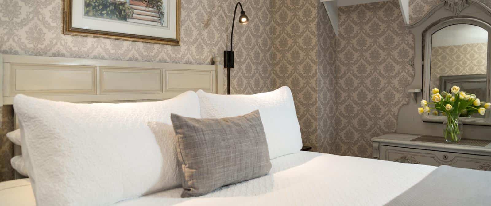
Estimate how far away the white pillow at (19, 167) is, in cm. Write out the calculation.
Edge pixels: (18, 155), (25, 176)
Real size ≈ 10.1 cm
Apparent size = √((25 - 18)² + (176 - 155)²) = 22 px
Focal length ≈ 360 px
Depth = focal length · real size / apparent size = 360 · 10.1 / 22 = 165.3 cm
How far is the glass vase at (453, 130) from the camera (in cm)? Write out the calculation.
Edge pixels: (451, 116), (451, 142)
Real size ≈ 18.0 cm
Apparent size = 142 - 116 = 26 px
Depth = focal length · real size / apparent size = 360 · 18.0 / 26 = 249.2 cm
